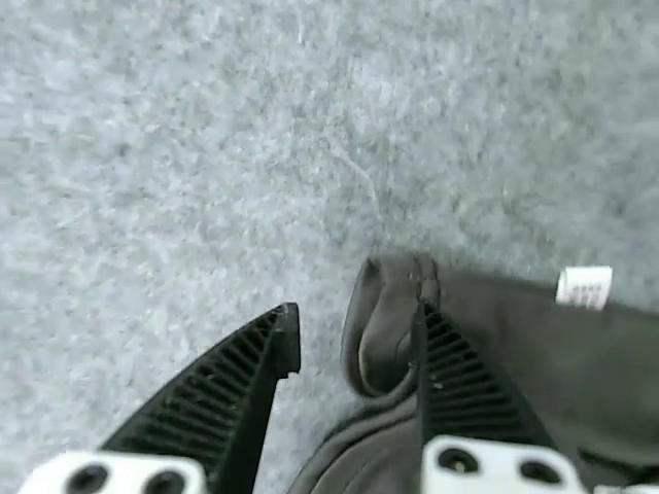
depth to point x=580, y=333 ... 6 inches.
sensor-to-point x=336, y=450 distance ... 6 inches.
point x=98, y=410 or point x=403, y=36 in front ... Point x=403, y=36.
